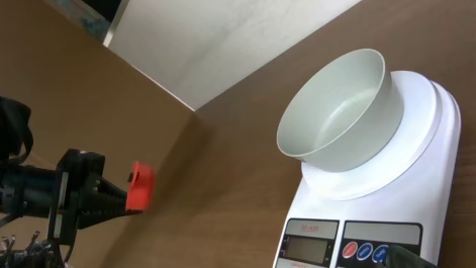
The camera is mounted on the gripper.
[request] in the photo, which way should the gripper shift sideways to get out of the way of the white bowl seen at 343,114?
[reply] Left
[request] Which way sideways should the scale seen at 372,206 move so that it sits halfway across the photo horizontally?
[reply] Left
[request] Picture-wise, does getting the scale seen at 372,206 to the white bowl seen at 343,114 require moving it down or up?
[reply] Up
